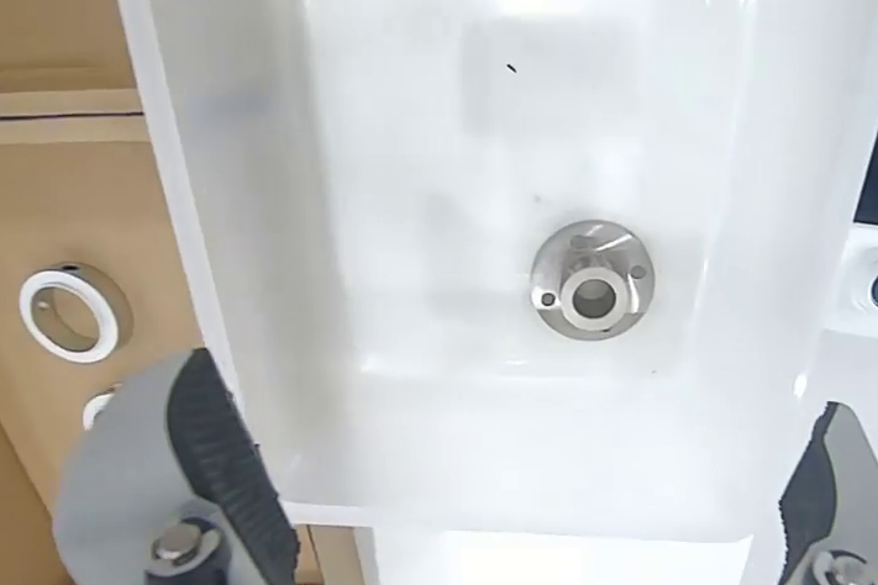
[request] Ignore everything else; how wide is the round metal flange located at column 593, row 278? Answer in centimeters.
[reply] Best guess: 5 centimeters.
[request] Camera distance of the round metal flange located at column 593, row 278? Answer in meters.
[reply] 0.25 meters, roughly.
